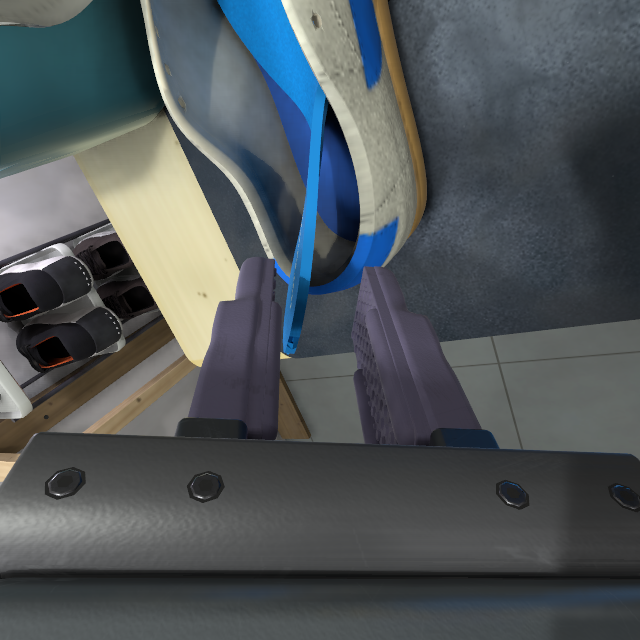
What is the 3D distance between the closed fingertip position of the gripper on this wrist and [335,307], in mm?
148

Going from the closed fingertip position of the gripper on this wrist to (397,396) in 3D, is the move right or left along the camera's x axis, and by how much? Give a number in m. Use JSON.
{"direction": "right", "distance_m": 0.018}

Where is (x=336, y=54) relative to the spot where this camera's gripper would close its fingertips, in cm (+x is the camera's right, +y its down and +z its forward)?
(0.7, -8.5, 0.1)

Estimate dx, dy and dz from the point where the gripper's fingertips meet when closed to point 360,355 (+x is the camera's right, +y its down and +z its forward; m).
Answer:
(0.014, 0.019, -0.014)

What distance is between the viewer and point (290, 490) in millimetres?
60

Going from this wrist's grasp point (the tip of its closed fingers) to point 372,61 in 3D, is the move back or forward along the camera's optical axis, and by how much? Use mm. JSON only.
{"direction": "forward", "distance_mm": 20}

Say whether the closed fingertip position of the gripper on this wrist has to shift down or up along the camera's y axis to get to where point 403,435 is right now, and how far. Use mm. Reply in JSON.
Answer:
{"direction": "down", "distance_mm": 30}

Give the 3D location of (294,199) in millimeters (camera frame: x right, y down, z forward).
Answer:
(-14, -67, 244)

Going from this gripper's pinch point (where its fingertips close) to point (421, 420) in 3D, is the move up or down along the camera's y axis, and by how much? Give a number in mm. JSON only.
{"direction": "down", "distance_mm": 28}

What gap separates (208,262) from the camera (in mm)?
333

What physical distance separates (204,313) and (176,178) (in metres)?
0.108

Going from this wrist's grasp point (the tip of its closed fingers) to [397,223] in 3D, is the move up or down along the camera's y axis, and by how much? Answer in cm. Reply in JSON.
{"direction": "up", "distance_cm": 3.4}

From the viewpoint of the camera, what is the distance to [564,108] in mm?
195

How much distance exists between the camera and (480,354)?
1.007m

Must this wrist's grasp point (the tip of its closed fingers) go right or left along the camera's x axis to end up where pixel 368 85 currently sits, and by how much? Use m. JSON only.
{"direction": "right", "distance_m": 0.020}

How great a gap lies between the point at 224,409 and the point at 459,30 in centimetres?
20.2

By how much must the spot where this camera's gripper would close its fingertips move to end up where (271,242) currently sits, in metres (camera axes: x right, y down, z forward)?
(-0.021, -0.029, 0.053)

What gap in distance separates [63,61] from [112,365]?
862mm

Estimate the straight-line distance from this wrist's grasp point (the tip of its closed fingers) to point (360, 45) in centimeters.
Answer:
9.7

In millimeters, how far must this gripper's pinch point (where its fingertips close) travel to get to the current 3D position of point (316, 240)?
102
